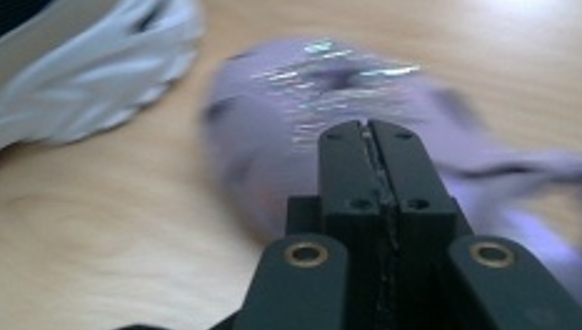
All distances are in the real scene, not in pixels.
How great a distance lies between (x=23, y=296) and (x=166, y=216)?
47mm

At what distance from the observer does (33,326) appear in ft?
0.534

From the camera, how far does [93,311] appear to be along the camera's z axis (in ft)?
0.541

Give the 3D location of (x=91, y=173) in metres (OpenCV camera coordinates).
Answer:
(-0.070, 0.003, 0.194)

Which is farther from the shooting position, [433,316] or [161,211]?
[161,211]

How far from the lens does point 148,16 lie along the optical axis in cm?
19.5

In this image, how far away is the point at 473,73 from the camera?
22.1cm

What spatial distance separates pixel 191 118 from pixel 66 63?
1.90 inches

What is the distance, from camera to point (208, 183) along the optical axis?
190 millimetres

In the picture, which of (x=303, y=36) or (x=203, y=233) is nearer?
(x=203, y=233)

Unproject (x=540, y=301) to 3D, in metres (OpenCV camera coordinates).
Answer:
(0.029, 0.016, 0.062)

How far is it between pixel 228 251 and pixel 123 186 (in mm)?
45

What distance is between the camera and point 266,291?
0.218ft

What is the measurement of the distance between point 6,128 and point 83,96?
0.026m

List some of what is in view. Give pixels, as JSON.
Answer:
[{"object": "blurred sandal", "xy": [340, 103]}]

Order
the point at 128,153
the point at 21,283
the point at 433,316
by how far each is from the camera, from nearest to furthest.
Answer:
the point at 433,316
the point at 21,283
the point at 128,153

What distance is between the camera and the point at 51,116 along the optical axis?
0.187 meters

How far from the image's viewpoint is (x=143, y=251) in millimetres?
176
